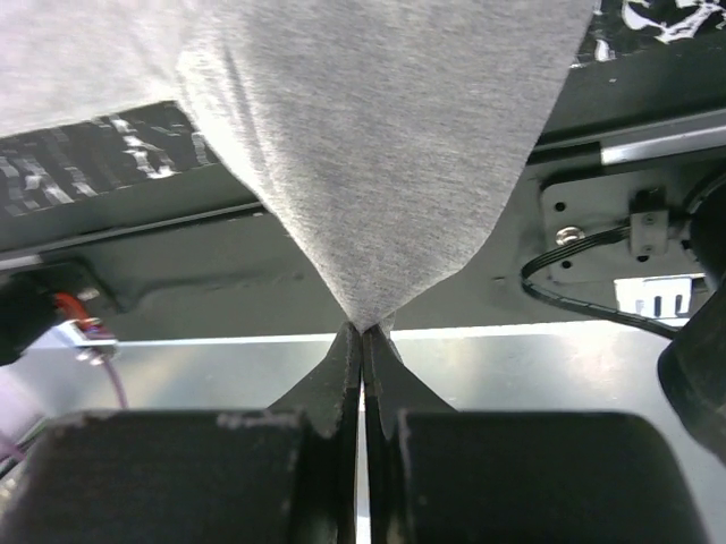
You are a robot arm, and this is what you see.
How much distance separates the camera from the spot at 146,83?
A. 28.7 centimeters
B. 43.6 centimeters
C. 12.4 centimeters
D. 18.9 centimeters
A. 28.7 centimeters

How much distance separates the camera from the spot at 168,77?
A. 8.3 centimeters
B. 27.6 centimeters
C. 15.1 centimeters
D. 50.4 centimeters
B. 27.6 centimeters

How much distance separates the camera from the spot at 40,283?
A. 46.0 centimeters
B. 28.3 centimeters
A. 46.0 centimeters

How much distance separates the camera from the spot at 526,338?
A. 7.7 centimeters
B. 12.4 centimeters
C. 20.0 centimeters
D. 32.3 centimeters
D. 32.3 centimeters

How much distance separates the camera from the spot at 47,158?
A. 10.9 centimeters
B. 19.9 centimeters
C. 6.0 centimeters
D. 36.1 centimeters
D. 36.1 centimeters

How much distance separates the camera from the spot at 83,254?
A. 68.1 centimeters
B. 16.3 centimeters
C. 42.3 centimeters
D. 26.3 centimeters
C. 42.3 centimeters

